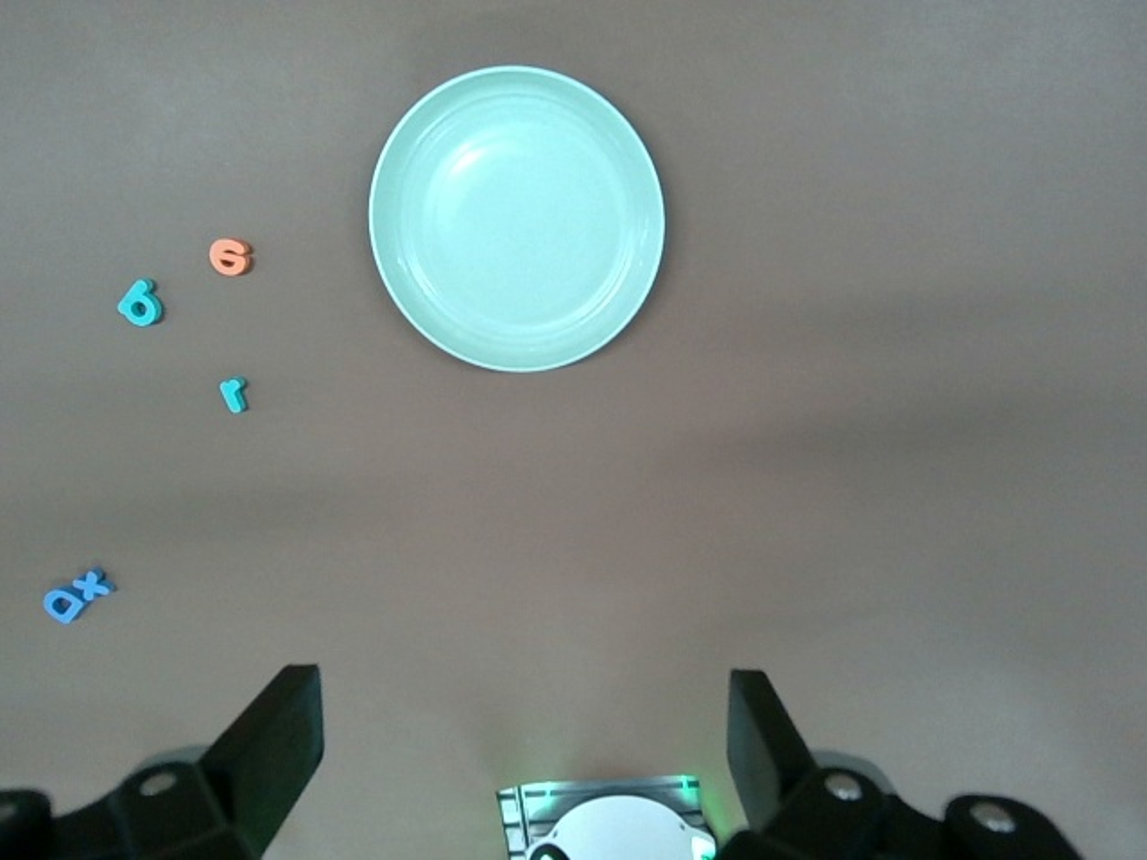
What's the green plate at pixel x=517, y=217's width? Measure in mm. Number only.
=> 200
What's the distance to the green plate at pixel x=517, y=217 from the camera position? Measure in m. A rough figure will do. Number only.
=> 0.48
